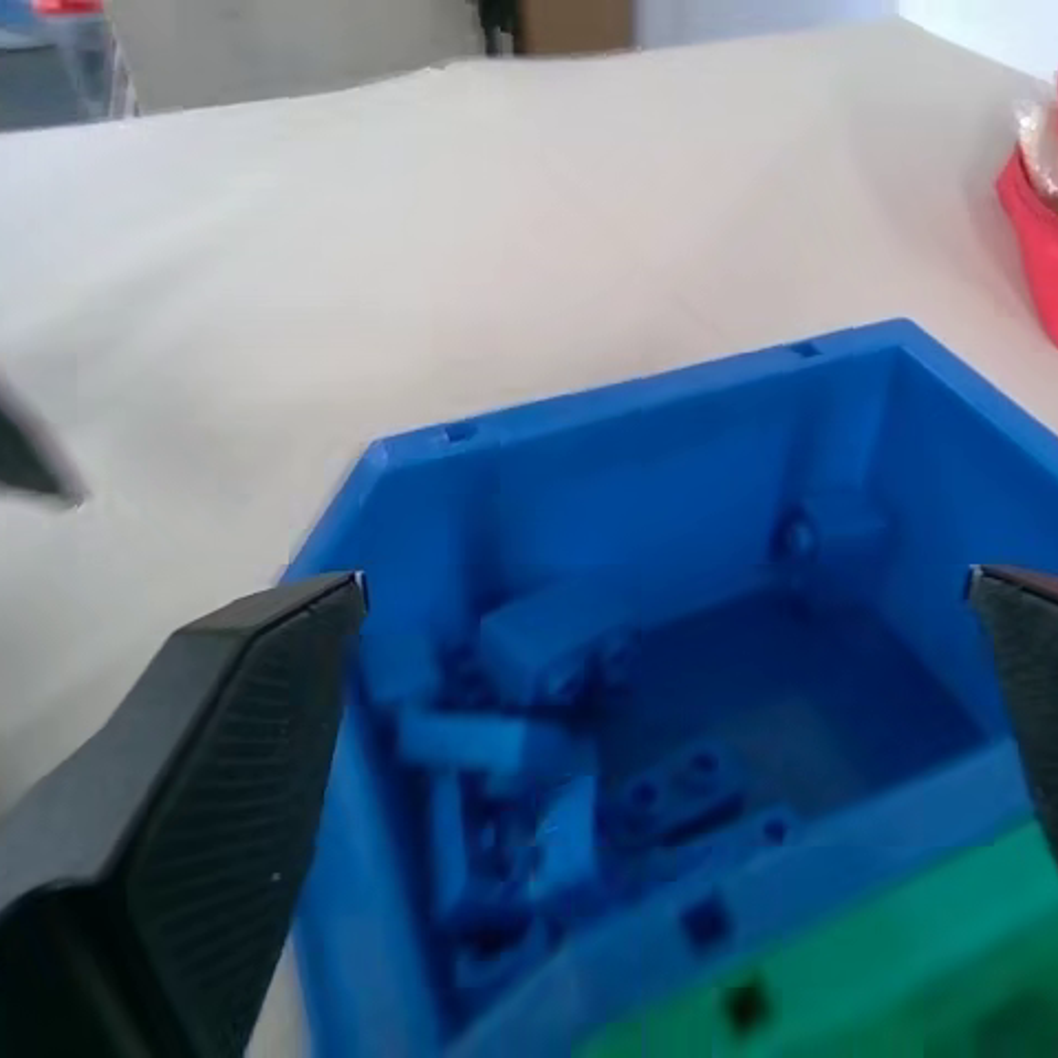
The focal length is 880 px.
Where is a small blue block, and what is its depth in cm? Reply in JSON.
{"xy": [565, 633], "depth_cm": 20.6}
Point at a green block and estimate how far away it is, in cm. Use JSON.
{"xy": [933, 975], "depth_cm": 12.1}
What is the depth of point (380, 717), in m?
0.187
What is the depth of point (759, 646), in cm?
23.9
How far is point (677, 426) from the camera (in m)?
0.207
